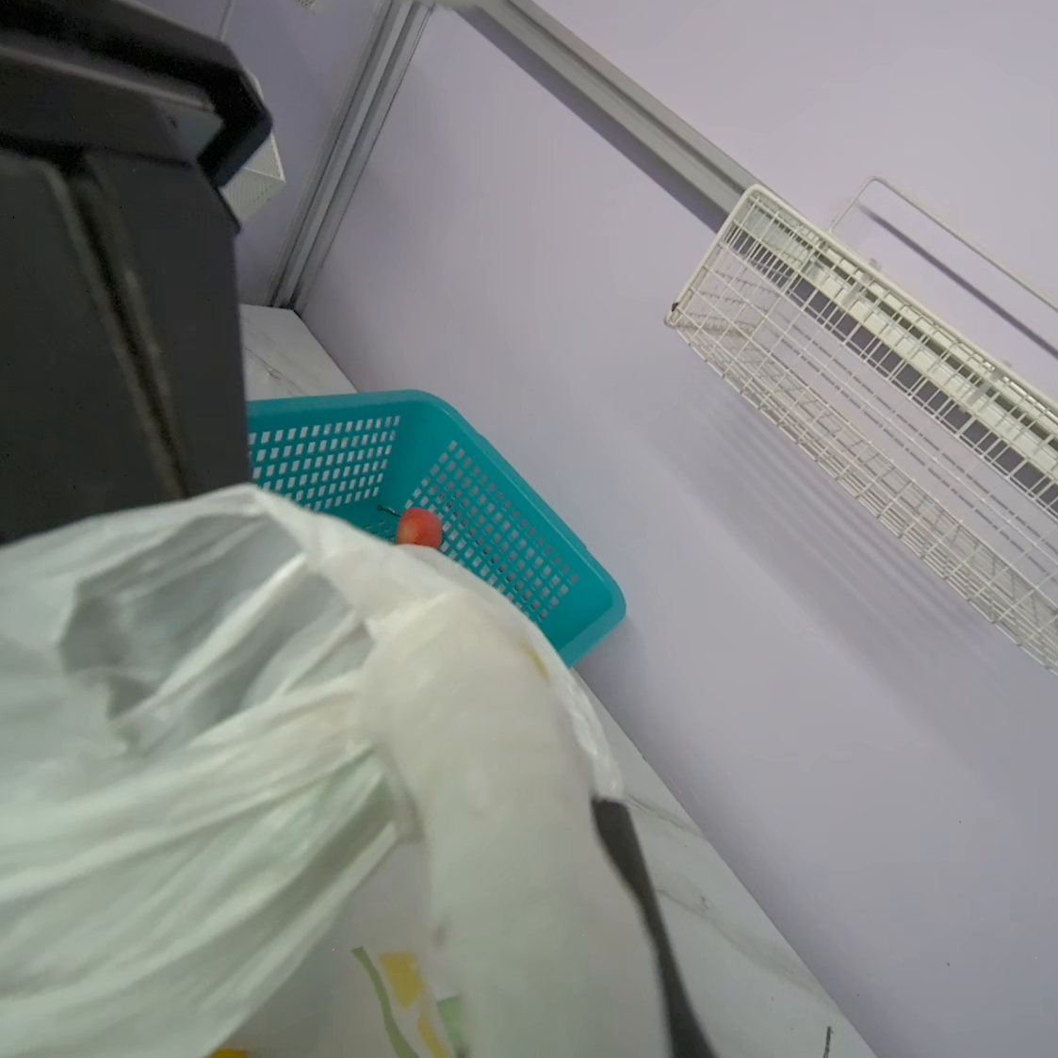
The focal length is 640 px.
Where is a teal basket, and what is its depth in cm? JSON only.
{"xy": [365, 459], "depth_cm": 53.9}
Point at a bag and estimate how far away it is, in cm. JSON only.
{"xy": [56, 777], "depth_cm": 5.9}
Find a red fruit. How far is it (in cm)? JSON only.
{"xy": [421, 522], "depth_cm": 54.2}
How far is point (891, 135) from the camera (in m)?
0.437
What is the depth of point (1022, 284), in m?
0.389
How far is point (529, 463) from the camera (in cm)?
62.8
